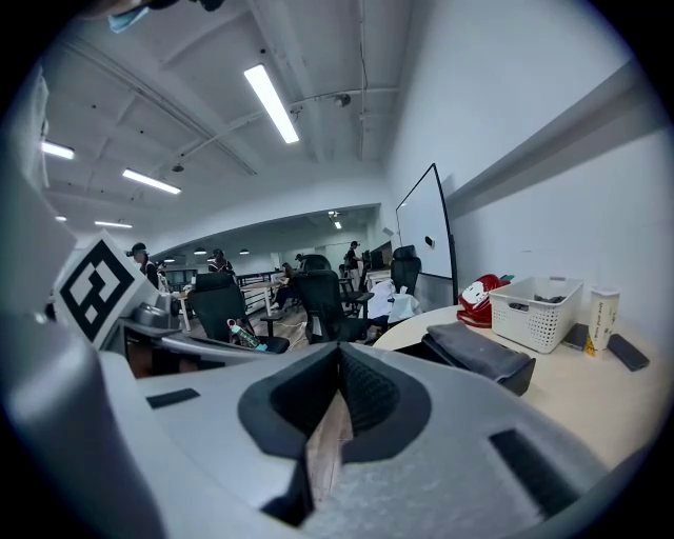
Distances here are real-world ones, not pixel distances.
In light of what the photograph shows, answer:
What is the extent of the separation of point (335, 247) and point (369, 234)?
3.496 feet

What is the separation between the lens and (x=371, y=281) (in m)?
2.451

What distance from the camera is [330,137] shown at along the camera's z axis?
7.814 ft

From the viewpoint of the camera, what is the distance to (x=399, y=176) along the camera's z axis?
2058 mm

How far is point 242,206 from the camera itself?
3160 mm

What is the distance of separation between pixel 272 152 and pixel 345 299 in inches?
124.03

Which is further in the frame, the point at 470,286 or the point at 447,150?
the point at 447,150

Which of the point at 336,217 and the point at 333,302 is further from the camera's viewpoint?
the point at 336,217

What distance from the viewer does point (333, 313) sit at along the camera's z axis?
1.197 m

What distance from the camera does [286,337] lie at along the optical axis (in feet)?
7.308

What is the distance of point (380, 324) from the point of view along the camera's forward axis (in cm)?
145.4

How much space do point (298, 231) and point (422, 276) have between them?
3.604 m

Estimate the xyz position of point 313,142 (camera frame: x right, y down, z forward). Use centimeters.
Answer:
(-43.6, -222.7, 244.7)

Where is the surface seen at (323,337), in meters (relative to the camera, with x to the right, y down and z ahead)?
(-0.106, 0.568, 1.175)

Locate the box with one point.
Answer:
(479,356)

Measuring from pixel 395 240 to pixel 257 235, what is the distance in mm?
3982

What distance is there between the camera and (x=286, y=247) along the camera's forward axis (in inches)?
179.08

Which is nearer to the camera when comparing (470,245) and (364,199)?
(470,245)
